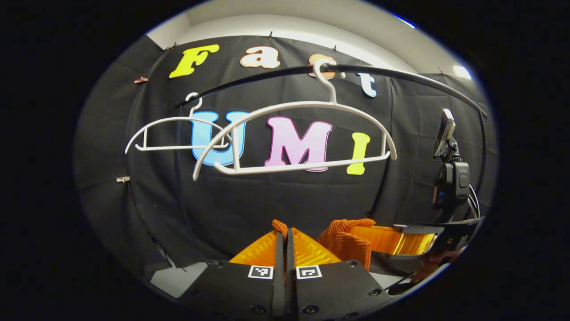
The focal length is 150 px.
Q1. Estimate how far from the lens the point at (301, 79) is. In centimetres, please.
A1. 69.5cm

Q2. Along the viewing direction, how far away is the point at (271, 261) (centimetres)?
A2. 7.7cm

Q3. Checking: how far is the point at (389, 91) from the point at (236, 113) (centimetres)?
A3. 124.6cm

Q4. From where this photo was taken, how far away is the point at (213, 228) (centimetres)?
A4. 67.1cm

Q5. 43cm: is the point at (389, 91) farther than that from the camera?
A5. Yes

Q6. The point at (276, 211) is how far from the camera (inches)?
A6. 27.9in

